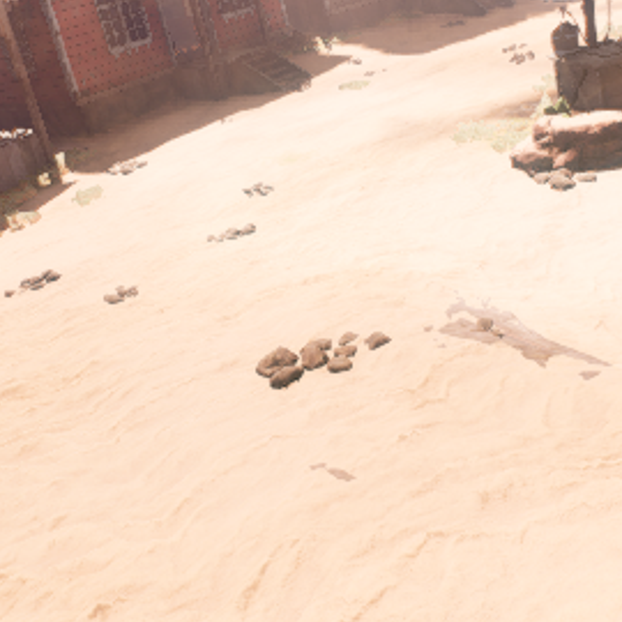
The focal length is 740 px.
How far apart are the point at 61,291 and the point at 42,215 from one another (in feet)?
13.6

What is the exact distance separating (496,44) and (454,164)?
8.24 metres

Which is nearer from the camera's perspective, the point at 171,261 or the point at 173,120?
the point at 171,261

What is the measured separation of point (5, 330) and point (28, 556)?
5.00 metres

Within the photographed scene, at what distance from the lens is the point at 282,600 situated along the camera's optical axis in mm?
2635

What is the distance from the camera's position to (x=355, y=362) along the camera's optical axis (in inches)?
186

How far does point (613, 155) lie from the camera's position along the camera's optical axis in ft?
29.7

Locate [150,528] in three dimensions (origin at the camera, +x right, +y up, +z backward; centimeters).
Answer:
(-71, -92, -341)

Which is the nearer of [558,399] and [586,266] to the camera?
[558,399]

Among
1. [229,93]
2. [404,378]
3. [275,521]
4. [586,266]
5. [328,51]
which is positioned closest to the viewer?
[275,521]

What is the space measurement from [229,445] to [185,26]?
2393 centimetres

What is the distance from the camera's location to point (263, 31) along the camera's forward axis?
62.6 feet

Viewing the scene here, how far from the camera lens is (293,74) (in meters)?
18.2

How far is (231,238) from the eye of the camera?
31.6 feet

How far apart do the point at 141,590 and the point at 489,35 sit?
60.0ft

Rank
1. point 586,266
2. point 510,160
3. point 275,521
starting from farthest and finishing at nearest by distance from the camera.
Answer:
point 510,160
point 586,266
point 275,521

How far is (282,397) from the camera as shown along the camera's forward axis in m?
4.47

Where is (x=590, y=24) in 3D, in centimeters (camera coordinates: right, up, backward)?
(447, 463, -1133)

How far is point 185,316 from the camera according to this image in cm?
686

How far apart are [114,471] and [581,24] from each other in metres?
17.0

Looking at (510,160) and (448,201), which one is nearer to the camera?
(448,201)

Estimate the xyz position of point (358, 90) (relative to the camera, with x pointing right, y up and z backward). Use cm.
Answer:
(103, 491, -1570)

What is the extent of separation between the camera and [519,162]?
379 inches
